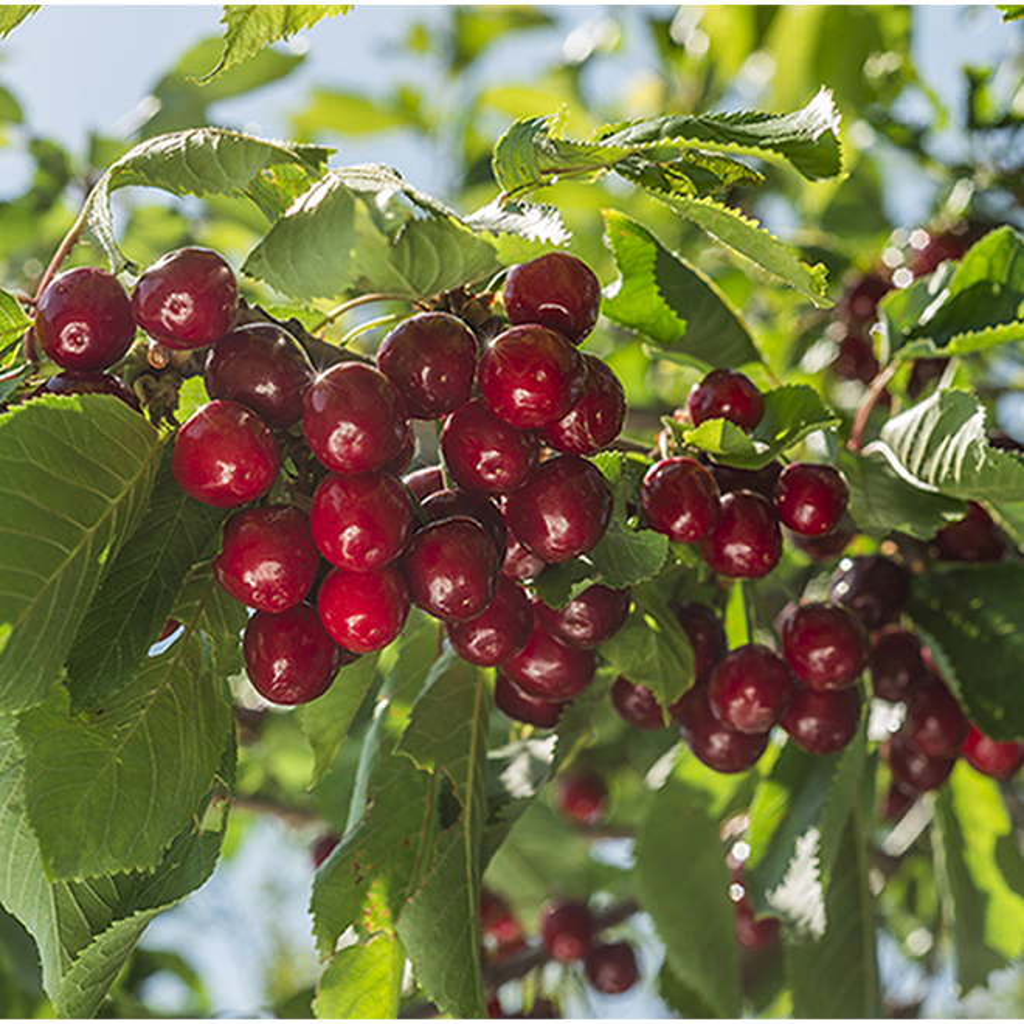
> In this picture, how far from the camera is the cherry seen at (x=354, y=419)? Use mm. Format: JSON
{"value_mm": 312}
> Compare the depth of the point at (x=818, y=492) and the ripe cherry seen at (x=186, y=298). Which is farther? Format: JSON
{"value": "point at (x=818, y=492)"}
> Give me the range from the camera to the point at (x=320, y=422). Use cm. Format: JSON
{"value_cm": 31.4}
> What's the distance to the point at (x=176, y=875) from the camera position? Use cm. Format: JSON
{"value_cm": 34.7}
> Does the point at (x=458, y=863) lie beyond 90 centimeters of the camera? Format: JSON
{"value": false}
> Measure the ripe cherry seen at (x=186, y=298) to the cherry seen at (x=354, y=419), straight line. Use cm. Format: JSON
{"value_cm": 4.4}
